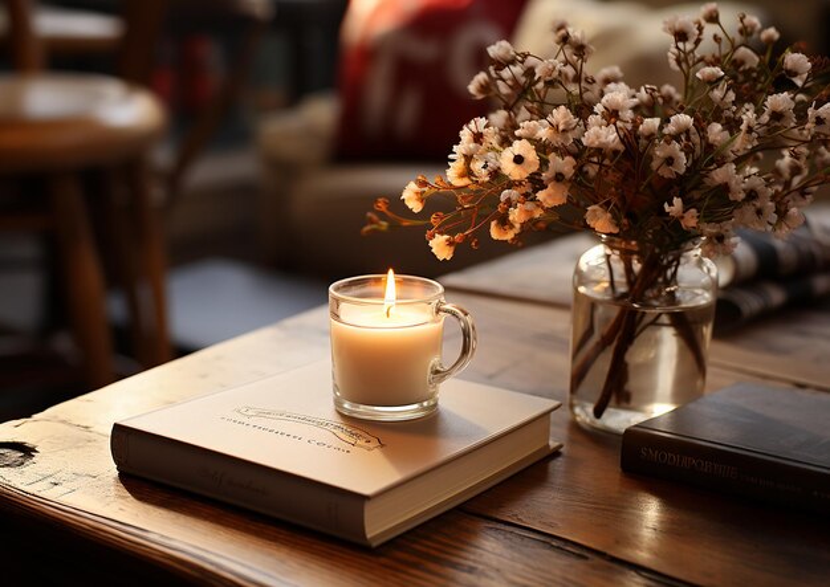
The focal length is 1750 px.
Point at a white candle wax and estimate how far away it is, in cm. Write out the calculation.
Position in the image: (385, 354)
Edge pixels: (334, 367), (440, 338)
Span in the image = √((440 − 334)² + (367 − 338)²) = 110 px
Real span ≈ 7.4 cm
Distance from the camera = focal length × real span ÷ span in the image = 1750 × 7.4 ÷ 110 = 117.7 cm
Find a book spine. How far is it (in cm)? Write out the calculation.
Position in the image: (237, 484)
Edge pixels: (110, 441), (362, 521)
Span in the image = √((362 − 110)² + (521 − 441)²) = 264 px
Real span ≈ 16.7 cm
Distance from the camera = focal length × real span ÷ span in the image = 1750 × 16.7 ÷ 264 = 110.7 cm
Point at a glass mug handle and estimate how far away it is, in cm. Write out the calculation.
Position in the image: (466, 343)
Edge pixels: (444, 380), (463, 309)
Span in the image = √((463 − 444)² + (380 − 309)²) = 73 px
Real span ≈ 5.0 cm
Distance from the camera = focal length × real span ÷ span in the image = 1750 × 5.0 ÷ 73 = 119.9 cm
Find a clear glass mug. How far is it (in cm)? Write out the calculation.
Position in the image: (391, 346)
Edge pixels: (379, 419), (403, 276)
Span in the image = √((403 − 379)² + (419 − 276)²) = 145 px
Real span ≈ 9.8 cm
Distance from the camera = focal length × real span ÷ span in the image = 1750 × 9.8 ÷ 145 = 118.3 cm
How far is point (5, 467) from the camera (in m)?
1.179
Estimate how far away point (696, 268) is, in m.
1.246
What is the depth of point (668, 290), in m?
1.239
